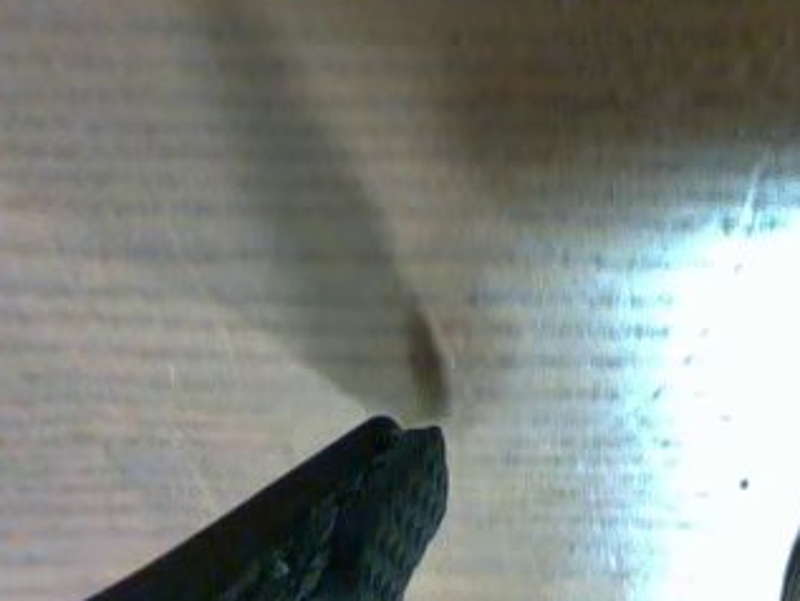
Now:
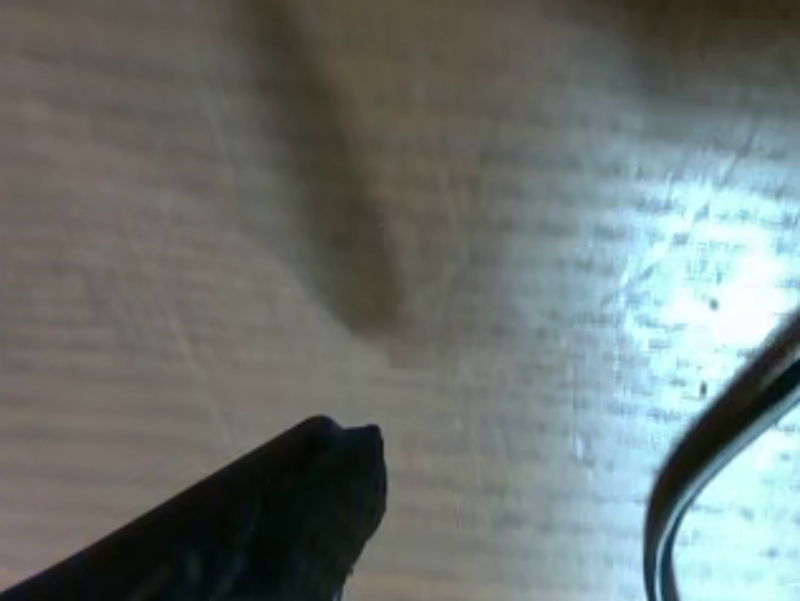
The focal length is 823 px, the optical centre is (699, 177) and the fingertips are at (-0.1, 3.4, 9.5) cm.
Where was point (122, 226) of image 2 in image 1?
[133, 397]
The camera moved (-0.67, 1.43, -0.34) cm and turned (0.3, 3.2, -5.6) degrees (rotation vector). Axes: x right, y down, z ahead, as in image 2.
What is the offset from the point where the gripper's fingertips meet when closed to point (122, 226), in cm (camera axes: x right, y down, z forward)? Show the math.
In image 1: (133, 397)
Lens distortion: small
With the camera's turn undone = (133, 397) rotated by (-0.3, -3.2, 5.6) degrees = (42, 350)
Disparity in y = 350 - 226 = 124 px
Pixels from centre = 350 - 177 = 173 px
Depth = (focal length · move down - pixels from centre · move ahead) / disparity = (823 · 1.43 - 173 · (-0.34)) / 124 = (1176.89 - (-58.82)) / 124 = 1235.71 / 124 = 10.0 cm
Right of the camera = (x - centre x) · depth / focal length = (122 - 699) · 10.0 / 823 = -7.0 cm
Down from the camera = (y - centre y) · depth / focal length = (226 - 177) · 10.0 / 823 = 0.6 cm
Offset = (right, down, depth) - fingertips = (-7.0, 0.6, 10.0) - (-0.1, 3.4, 9.5) = (-6.9, -2.8, 0.5) cm
Is that point where the fingertips would close? no
